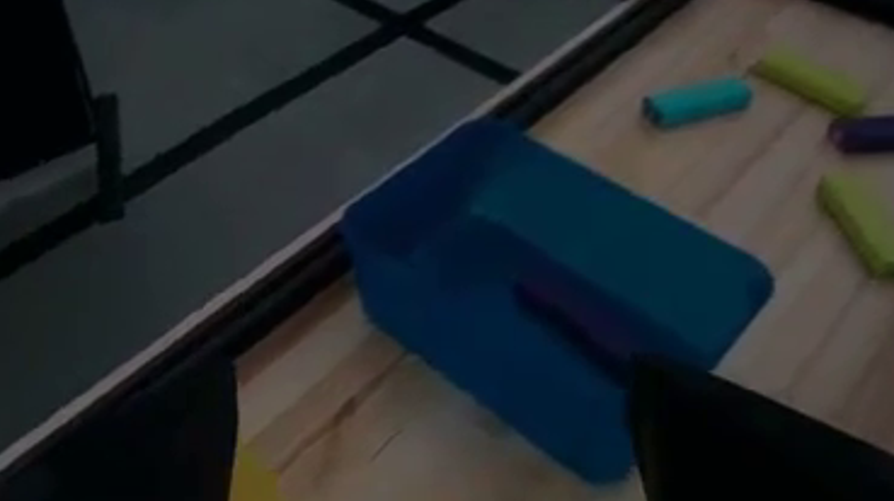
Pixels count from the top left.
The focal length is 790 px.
If the camera pans right, will the lime-green bar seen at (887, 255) drift toward the middle of the frame? Answer: Yes.
If the robot turned its wrist camera as little as possible so that the lime-green bar ended up dead centre, would it turn right or left? Answer: Right.
